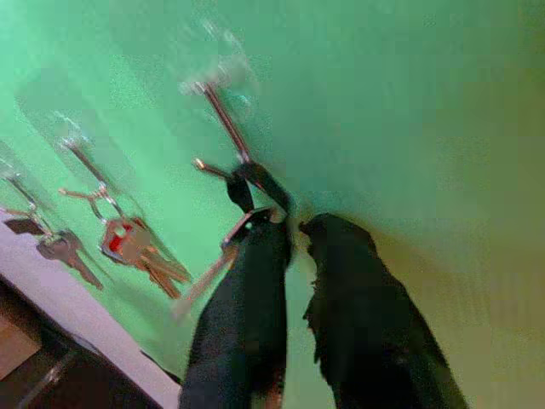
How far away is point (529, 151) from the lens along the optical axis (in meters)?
0.062

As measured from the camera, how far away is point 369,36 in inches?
2.46

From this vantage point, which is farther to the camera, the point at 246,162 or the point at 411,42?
the point at 246,162

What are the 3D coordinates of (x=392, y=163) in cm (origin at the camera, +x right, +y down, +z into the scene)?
(2.6, -0.8, 7.6)

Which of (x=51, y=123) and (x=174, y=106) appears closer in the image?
(x=174, y=106)

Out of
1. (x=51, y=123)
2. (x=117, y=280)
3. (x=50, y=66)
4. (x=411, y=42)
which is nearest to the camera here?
(x=411, y=42)

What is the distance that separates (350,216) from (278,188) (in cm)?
2.2

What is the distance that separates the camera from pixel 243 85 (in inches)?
3.26

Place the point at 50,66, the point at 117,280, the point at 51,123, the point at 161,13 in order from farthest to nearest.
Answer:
the point at 117,280 > the point at 51,123 > the point at 50,66 > the point at 161,13

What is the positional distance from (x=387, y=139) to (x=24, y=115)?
15.2 centimetres

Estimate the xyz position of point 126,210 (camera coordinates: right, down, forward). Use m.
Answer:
(-0.068, 0.004, 0.160)

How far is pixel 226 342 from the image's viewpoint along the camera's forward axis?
2.38 inches

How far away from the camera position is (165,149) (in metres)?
0.114

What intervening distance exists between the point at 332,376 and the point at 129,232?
0.403ft

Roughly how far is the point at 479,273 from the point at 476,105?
44 mm

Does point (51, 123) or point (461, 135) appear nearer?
point (461, 135)

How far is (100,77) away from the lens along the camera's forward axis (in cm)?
10.8

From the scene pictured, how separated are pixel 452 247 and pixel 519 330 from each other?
0.031 metres

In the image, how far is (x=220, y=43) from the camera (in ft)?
0.259

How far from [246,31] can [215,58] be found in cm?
1.2

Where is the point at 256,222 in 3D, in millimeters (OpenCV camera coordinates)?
(-5, 7, 104)

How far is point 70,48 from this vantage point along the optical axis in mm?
106

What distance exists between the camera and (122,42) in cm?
9.3
